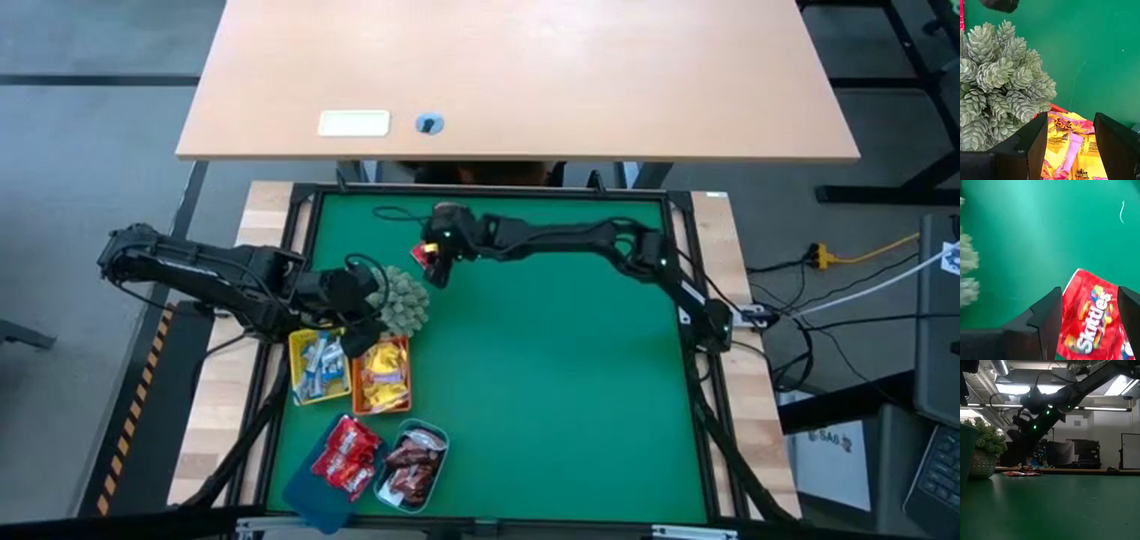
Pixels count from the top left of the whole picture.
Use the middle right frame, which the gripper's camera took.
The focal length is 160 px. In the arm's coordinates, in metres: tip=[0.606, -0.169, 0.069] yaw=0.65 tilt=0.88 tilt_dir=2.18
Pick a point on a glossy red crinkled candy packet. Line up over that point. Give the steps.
Glossy red crinkled candy packet: at (1096, 317)
Going straight down, the gripper lands at: (1081, 314)
Gap right in the picture ≈ 0.013 m
Gap up in the picture ≈ -0.002 m
Picture right, in the arm's axes = (cos(yaw), sin(yaw)) = (cos(0.65), sin(0.65)) = (0.796, 0.605)
Picture up, in the arm's axes = (-sin(yaw), cos(yaw)) = (-0.605, 0.796)
Move = gap right * picture right + gap up * picture up = 0.013 * (0.796, 0.605) + (-0.002) * (-0.605, 0.796) = (0.012, 0.006) m
Target = tip + move = (0.606, -0.169) + (0.012, 0.006) = (0.618, -0.163) m
Length of the move = sqrt(0.012^2 + 0.006^2) = 0.013 m
Lined up before the move (within 0.02 m)? 0.013 < 0.02, so yes
